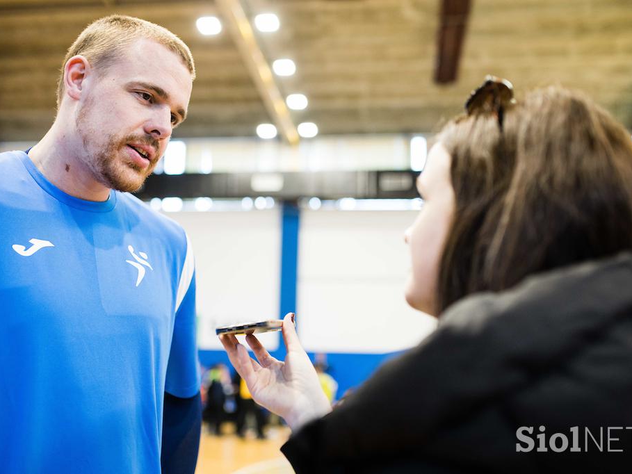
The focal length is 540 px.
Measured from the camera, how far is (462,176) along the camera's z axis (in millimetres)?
828

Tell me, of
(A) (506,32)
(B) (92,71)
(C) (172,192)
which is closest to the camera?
(B) (92,71)

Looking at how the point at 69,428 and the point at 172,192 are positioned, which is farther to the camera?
the point at 172,192

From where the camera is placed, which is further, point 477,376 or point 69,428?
point 69,428

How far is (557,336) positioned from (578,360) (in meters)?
0.04

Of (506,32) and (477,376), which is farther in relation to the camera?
(506,32)

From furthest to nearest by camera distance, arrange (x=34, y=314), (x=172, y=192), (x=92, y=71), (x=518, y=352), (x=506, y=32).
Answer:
1. (x=172, y=192)
2. (x=506, y=32)
3. (x=92, y=71)
4. (x=34, y=314)
5. (x=518, y=352)

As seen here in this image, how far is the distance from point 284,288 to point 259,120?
356 cm

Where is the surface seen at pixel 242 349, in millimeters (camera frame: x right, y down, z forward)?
(-169, 262, 1262)

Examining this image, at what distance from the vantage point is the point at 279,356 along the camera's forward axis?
11.0 meters

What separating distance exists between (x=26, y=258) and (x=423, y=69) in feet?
28.4

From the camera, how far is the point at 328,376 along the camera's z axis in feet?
33.7

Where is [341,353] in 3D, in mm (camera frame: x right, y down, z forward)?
(540, 2444, 11414)

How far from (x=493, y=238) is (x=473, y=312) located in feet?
0.52

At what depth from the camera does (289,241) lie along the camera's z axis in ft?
38.4

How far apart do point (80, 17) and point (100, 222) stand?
7.45m

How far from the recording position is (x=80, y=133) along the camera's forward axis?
1.36 meters

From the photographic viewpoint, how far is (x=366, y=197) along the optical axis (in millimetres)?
10837

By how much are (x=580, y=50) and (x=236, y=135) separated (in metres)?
6.90

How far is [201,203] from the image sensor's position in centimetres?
1219

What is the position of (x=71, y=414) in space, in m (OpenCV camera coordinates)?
(-0.53, 0.39, 1.18)

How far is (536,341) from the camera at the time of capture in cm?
60

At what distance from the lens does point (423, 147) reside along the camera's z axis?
1117cm
